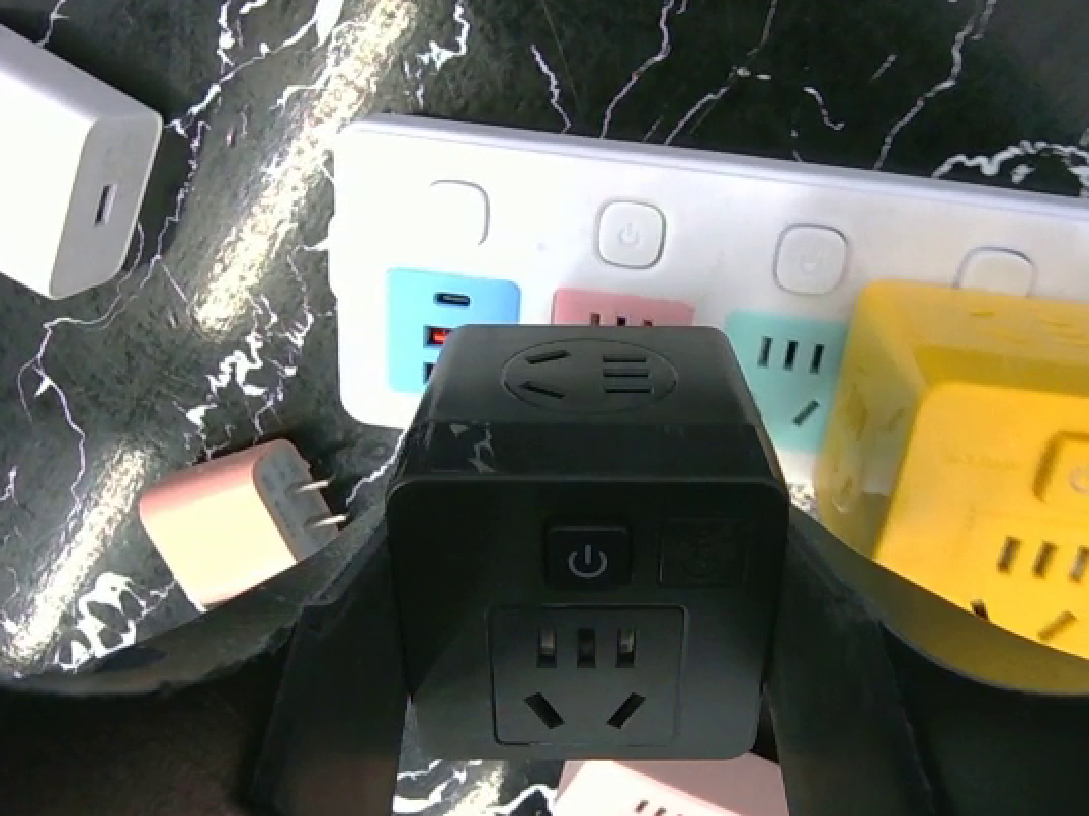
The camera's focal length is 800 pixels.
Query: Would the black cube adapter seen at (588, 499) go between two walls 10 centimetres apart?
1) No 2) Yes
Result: 2
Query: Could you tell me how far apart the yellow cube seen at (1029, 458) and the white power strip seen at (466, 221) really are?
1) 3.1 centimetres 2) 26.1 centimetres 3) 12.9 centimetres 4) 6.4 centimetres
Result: 3
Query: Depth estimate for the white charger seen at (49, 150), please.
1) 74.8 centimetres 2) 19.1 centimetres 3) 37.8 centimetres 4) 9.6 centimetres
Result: 2
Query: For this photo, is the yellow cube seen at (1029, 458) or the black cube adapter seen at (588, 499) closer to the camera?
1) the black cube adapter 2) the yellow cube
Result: 1
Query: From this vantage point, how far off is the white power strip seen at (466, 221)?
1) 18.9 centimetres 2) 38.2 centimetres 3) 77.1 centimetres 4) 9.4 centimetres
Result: 1
